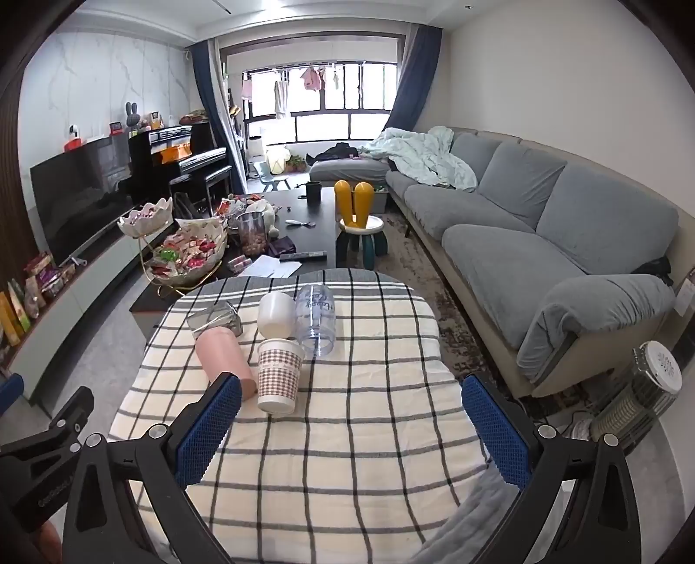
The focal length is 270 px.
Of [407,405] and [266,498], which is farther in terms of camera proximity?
[407,405]

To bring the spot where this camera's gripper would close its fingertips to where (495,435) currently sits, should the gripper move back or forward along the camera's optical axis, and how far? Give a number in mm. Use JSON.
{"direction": "back", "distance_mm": 54}

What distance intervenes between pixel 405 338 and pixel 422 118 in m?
3.33

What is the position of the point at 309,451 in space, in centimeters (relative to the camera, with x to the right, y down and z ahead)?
(-5.3, 19.6, 30.0)

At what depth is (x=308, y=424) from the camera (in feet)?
1.09

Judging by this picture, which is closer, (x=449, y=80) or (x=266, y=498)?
(x=266, y=498)

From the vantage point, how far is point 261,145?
12.635ft

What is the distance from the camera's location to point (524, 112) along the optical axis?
1.39 metres

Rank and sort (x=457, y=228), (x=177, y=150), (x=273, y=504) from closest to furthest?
(x=273, y=504) → (x=457, y=228) → (x=177, y=150)

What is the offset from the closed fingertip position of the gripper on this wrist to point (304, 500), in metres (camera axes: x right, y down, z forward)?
(-0.056, 0.201, 0.116)

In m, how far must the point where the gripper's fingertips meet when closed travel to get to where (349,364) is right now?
0.30

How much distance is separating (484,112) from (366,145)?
4.511 ft

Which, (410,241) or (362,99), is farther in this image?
(362,99)

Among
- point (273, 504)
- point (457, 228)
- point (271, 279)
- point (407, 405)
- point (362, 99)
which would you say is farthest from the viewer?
point (362, 99)

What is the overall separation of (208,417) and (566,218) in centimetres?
144.7

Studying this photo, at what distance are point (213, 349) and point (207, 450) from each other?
323 mm

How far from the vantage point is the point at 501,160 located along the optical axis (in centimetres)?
148.0

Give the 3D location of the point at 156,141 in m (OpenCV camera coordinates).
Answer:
(-1.759, -1.416, 1.609)

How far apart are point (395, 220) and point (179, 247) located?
181.0 cm

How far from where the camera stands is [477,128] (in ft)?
6.92

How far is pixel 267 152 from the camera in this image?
3961 mm

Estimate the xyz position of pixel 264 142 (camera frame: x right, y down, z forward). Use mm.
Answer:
(-1521, -2742, 3943)

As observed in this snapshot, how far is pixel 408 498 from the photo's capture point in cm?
24.6

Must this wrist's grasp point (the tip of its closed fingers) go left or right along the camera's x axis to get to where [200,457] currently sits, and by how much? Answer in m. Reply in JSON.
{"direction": "left", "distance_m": 0.051}

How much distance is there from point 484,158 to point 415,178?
625mm

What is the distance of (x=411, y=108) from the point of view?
2598 mm

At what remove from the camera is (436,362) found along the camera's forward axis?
414 millimetres
